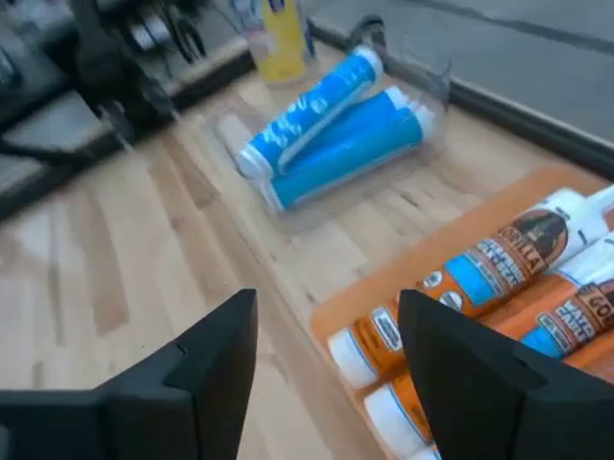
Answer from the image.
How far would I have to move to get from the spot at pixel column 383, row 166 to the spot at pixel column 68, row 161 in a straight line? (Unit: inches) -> 22.7 inches
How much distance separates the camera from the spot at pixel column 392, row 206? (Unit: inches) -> 18.8 inches
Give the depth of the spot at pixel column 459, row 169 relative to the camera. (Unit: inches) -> 18.9 inches
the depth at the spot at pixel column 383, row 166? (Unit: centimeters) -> 52.4 centimeters
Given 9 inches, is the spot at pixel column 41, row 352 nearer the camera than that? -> nope
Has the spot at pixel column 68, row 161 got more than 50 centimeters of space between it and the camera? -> yep
